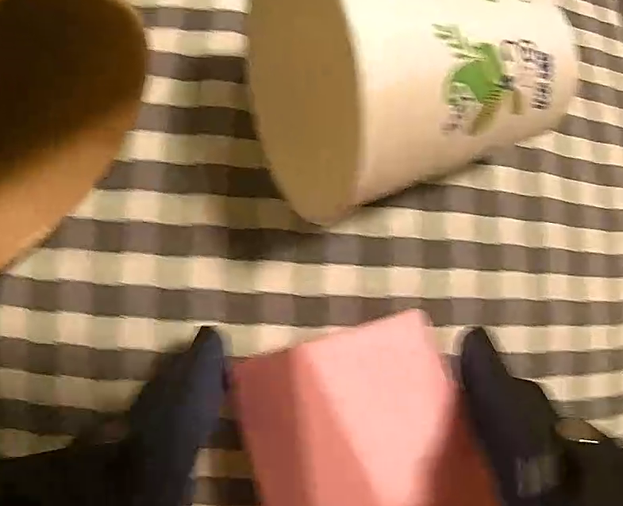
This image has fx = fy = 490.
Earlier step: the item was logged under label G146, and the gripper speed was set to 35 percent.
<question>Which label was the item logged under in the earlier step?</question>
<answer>G146</answer>
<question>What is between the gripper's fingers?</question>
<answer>A pink object with flat, angled sides is between the fingers.</answer>
<question>Can you tell how far the white printed cup at (414, 74) is from the camera (cm)? Number only.</question>
<answer>9.1</answer>
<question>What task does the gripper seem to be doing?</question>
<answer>Picking up or moving an object</answer>
<question>Which is nearer to the camera, would you say: the surface at (256, 76) or the surface at (458, 22)?</question>
<answer>surface at (458, 22)</answer>
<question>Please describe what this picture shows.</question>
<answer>Two dark gripper fingers are on either side of a pink flat-sided object above a checked cloth, with a white printed cup lying on its side and a brownish rounded object nearby.</answer>
<question>From the camera's viewpoint, is the checked table at (438, 266) closer in than the spot at (382, 496)? (yes/no)</question>
<answer>no</answer>
